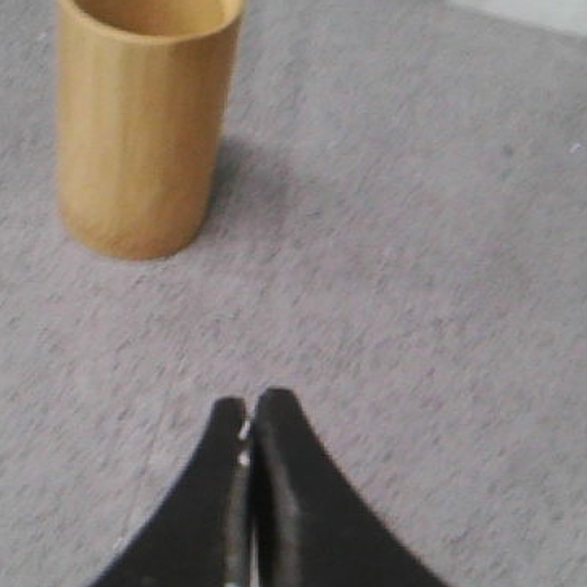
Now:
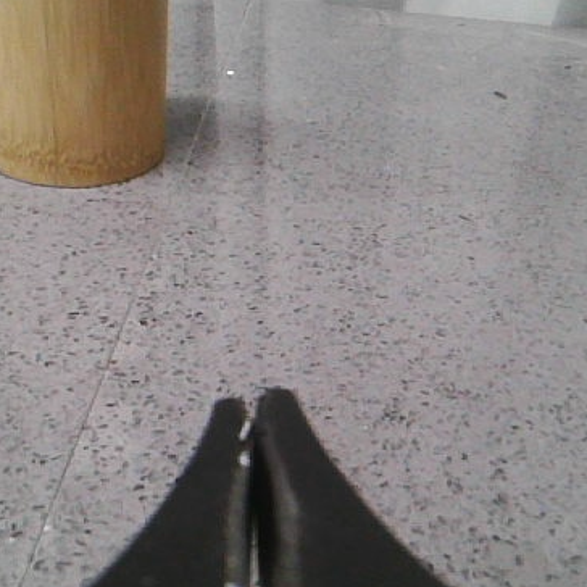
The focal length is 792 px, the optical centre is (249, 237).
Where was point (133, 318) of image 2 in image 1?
[165, 422]
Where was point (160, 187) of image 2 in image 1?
[198, 265]
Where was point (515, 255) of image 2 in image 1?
[466, 372]
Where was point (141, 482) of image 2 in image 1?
hidden
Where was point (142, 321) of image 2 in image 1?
[172, 426]
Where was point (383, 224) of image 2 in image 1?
[369, 326]
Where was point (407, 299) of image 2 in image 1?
[371, 416]
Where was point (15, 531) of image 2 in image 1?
out of view
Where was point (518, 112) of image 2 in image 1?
[519, 177]
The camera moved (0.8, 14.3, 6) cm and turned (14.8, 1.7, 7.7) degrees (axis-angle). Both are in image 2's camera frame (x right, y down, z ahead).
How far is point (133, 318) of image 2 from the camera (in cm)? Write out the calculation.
Same point in image 1: (165, 422)
Lens distortion: small
Without the rotation = (165, 422) rotated by (-14.8, -1.7, -7.7) degrees = (174, 671)
Parallax in y = 671 - 318 = 353 px
Pixels from centre = 671 - 237 = 434 px
Depth = (focal length * move down - pixels from centre * move ahead) / parallax = (792 * 14.3 - 434 * 6) / 353 = (11325.6 - 2604) / 353 = 8721.6 / 353 = 24.7 cm
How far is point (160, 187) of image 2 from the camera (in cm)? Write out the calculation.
Same point in image 1: (198, 265)
Lens distortion: small
Without the rotation = (198, 265) rotated by (-14.8, -1.7, -7.7) degrees = (190, 485)
Parallax in y = 485 - 187 = 298 px
Pixels from centre = 485 - 237 = 248 px
Depth = (focal length * move down - pixels from centre * move ahead) / parallax = (792 * 14.3 - 248 * 6) / 298 = (11325.6 - 1488) / 298 = 9837.6 / 298 = 33.0 cm
